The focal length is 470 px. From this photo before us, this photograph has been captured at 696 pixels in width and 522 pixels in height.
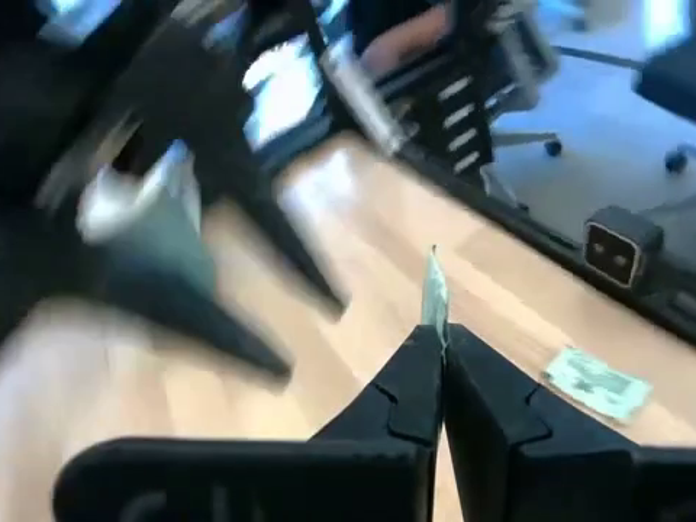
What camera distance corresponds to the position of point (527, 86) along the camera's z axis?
1.388m

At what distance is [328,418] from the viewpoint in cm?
35.2

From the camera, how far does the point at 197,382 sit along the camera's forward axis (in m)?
0.424

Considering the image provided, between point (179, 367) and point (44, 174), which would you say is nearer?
point (44, 174)

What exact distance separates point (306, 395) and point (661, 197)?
1.566 metres

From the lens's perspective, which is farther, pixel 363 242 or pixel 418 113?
pixel 418 113

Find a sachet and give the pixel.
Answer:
[435,296]

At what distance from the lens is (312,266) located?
13.4 centimetres

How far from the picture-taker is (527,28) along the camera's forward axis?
1.394 m

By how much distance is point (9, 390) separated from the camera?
1.663 ft

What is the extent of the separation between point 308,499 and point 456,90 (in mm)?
744

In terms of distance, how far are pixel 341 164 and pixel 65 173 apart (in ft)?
1.661

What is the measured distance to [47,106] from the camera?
0.389 feet

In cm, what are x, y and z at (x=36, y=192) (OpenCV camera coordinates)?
(-7.8, -1.7, 12.3)

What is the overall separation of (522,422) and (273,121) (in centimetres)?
71.0

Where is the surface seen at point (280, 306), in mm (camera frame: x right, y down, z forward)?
(-64, 44, 458)

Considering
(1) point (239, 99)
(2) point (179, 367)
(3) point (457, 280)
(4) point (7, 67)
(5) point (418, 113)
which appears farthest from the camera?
(5) point (418, 113)

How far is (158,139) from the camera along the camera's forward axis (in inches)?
4.90
